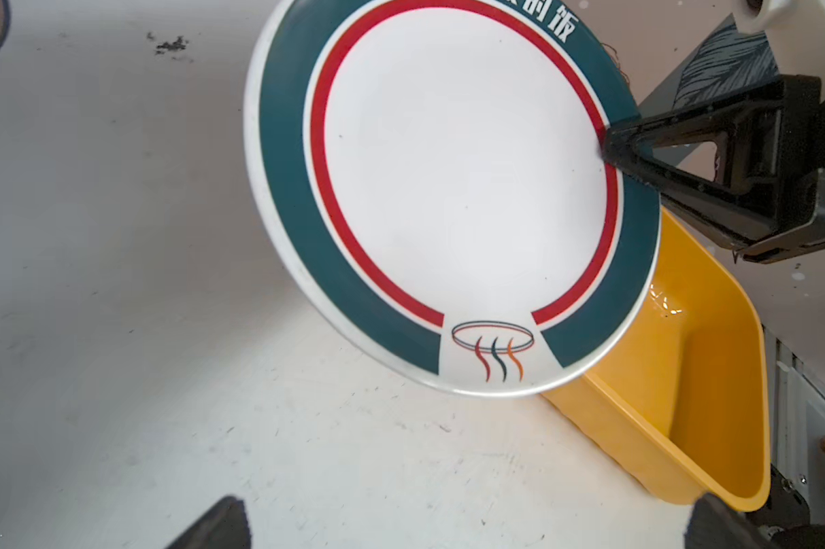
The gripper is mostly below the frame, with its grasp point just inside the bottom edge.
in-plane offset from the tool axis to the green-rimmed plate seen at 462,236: 1 millimetre to the right and 8 millimetres up.
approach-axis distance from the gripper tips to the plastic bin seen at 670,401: 273 millimetres.
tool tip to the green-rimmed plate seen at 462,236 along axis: 114 millimetres.
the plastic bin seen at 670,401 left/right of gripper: Right.
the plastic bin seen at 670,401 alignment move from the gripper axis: The gripper should go 202 millimetres right and 230 millimetres down.
